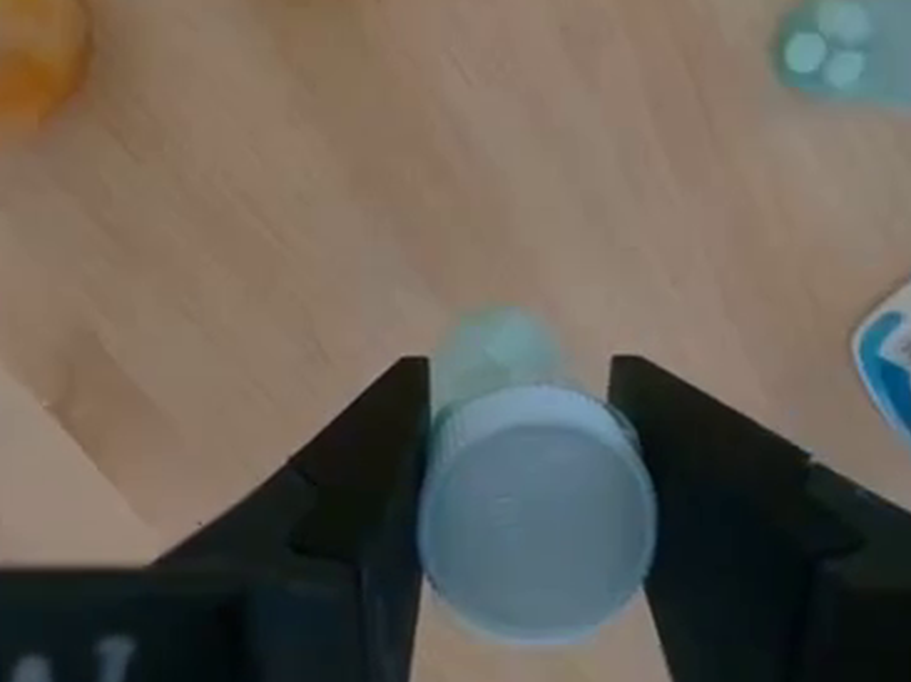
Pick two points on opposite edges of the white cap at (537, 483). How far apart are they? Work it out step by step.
Physical span ≈ 2.7 cm
Edges: (537, 387), (537, 643)
Apparent span = 643 - 387 = 256 px
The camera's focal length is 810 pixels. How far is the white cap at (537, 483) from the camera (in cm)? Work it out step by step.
Distance from the camera = focal length · physical span / apparent span = 810 · 2.7 / 256 = 8.5 cm
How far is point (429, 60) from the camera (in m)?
0.163
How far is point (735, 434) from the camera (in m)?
0.078
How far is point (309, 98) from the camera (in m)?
0.161
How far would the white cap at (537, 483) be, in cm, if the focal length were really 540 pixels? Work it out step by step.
Distance from the camera = focal length · physical span / apparent span = 540 · 2.7 / 256 = 5.7 cm
